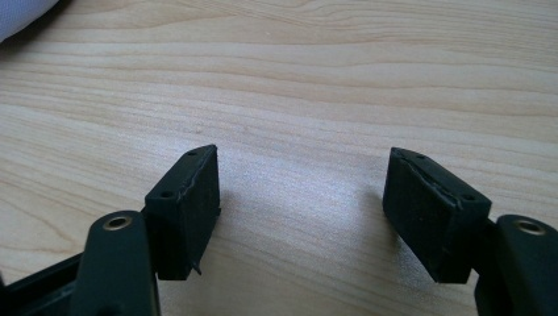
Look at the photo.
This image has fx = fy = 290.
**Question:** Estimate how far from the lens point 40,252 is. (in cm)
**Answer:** In camera coordinates, point 40,252 has a depth of 9.8 centimeters.

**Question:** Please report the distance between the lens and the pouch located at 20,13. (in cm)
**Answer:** Measured from the camera, the pouch located at 20,13 is 14.2 centimeters away.

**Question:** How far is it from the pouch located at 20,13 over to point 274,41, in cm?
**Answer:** The 3D distance between the pouch located at 20,13 and point 274,41 comes to 12.7 centimeters.

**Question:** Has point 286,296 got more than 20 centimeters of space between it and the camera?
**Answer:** No

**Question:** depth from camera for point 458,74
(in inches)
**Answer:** Measured from the camera, point 458,74 is 5.5 inches away.

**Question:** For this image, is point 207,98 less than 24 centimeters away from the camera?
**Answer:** Yes

